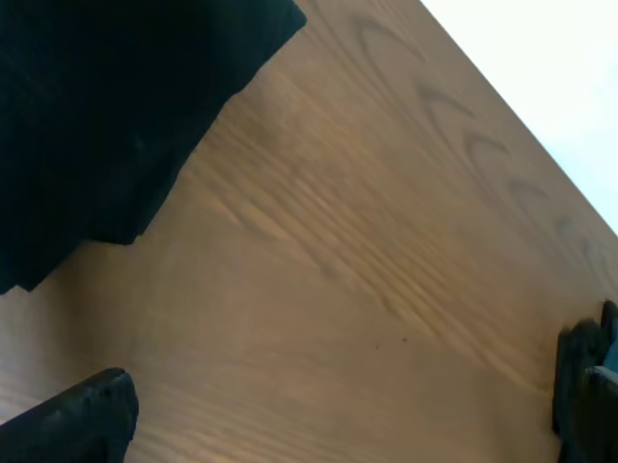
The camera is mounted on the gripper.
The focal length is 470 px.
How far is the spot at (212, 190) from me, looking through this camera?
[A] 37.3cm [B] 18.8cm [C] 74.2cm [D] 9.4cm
A
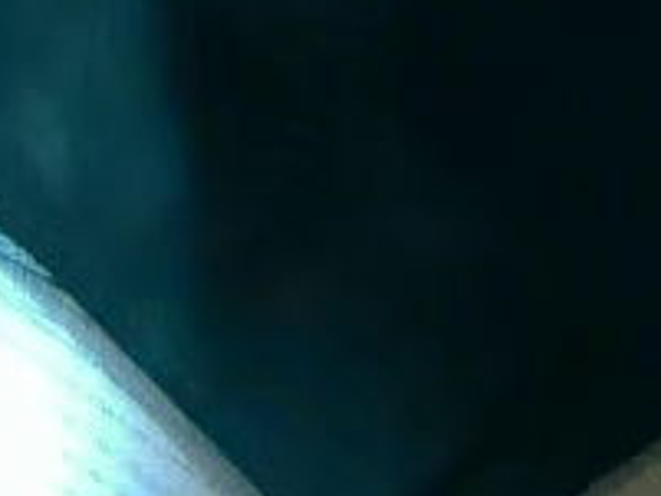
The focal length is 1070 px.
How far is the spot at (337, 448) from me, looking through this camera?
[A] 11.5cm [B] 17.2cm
B
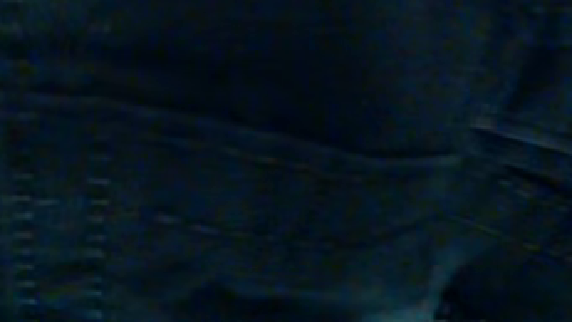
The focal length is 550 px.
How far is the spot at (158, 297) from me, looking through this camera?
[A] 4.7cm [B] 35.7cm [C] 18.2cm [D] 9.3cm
D
